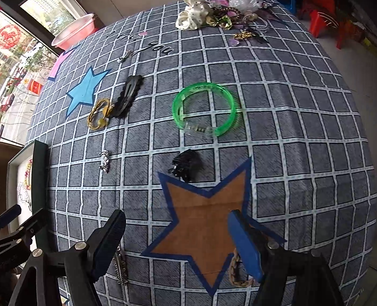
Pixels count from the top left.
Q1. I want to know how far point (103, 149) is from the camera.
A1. It's about 21.7 centimetres away.

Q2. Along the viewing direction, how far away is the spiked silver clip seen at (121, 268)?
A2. About 16.0 centimetres.

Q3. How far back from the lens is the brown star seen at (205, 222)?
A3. That's 16.4 centimetres.

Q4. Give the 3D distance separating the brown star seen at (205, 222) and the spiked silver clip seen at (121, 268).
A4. approx 12.7 centimetres

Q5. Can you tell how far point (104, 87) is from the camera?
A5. It's 25.7 centimetres away.

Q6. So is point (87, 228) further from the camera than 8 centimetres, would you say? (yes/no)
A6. Yes.

